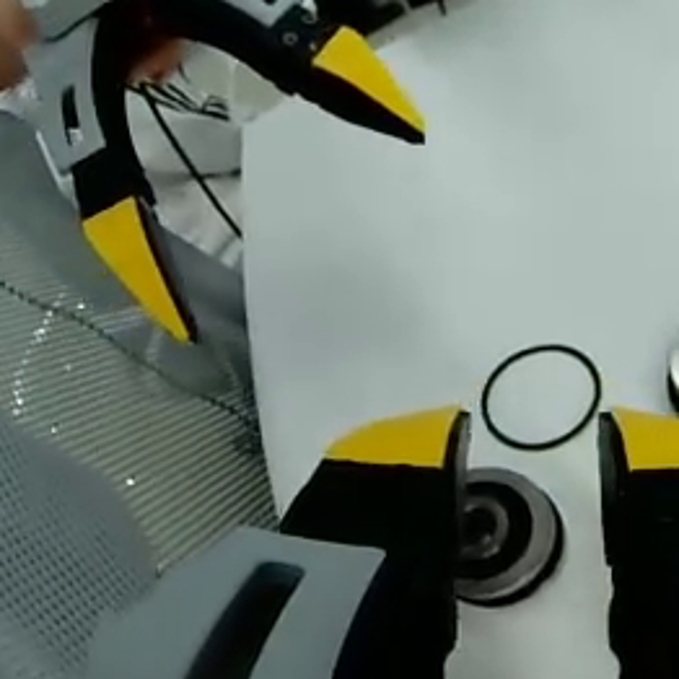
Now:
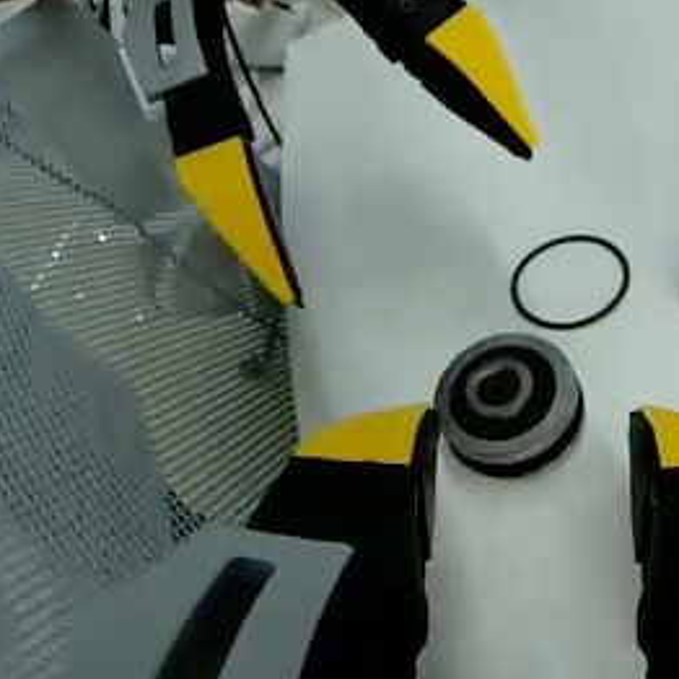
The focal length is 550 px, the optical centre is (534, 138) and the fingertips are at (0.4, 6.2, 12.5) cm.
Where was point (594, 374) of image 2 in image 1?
[573, 495]
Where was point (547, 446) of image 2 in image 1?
[531, 576]
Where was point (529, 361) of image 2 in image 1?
[505, 499]
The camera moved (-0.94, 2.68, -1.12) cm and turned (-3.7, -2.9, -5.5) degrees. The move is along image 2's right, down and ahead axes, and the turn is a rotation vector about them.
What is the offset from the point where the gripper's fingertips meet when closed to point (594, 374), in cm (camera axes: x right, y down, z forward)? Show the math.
Match in image 1: (573, 495)
Lens distortion: too large to triangulate
Depth by eye ≈ 15.8 cm
Right of the camera ≈ 1.9 cm
Down from the camera ≈ 7.3 cm
Offset = (right, down, depth) - fingertips = (1.9, 7.3, 15.8) - (0.4, 6.2, 12.5) = (1.5, 1.1, 3.3) cm
If I closed now, would that point be between the fingertips? no
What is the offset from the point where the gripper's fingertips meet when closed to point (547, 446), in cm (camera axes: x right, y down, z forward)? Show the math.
Match in image 1: (531, 576)
Lens distortion: too large to triangulate
Depth by eye ≈ 12.6 cm
Right of the camera ≈ 0.3 cm
Down from the camera ≈ 7.9 cm
Offset = (right, down, depth) - fingertips = (0.3, 7.9, 12.6) - (0.4, 6.2, 12.5) = (-0.1, 1.7, 0.1) cm
If I closed now, would that point be between the fingertips? maybe
